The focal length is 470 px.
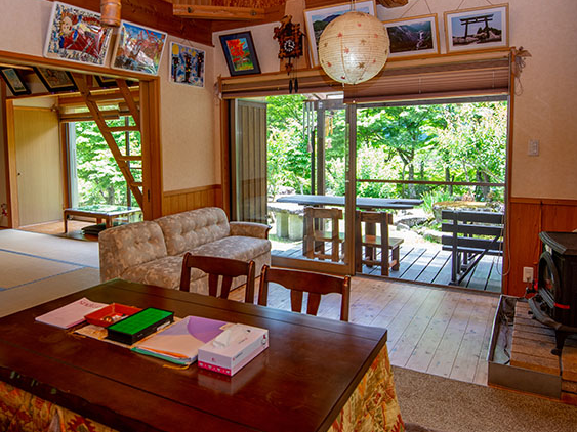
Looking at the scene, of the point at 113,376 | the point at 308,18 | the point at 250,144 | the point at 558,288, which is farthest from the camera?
the point at 250,144

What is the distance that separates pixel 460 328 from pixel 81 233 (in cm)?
592

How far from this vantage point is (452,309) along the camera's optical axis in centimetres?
427

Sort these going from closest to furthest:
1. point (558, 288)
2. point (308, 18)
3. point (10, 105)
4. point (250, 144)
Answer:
point (558, 288), point (308, 18), point (250, 144), point (10, 105)

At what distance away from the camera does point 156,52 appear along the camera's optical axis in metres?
4.40

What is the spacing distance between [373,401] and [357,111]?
3.60 meters

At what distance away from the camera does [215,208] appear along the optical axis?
5.12m

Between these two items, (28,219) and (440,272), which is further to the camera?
(28,219)

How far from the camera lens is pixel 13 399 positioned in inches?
57.5

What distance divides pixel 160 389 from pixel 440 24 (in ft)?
13.2

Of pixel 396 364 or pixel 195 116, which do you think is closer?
pixel 396 364

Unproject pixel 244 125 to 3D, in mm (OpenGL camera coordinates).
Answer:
(-544, 1093, -5512)

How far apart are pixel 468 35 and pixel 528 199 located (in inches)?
59.0

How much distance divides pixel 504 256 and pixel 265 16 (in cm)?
329

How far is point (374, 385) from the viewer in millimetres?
1728

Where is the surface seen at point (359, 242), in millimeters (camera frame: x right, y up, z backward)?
(729, -263, -5218)

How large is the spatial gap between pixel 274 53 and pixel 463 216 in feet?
8.41

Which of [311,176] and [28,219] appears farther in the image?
[28,219]

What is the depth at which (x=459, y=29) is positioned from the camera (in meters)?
4.20

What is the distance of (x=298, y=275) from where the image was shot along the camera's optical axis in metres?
2.19

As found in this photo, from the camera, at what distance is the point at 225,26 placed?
16.9 feet

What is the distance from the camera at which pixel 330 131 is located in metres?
5.06

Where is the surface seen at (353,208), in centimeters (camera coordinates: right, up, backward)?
(64, 10, -500)
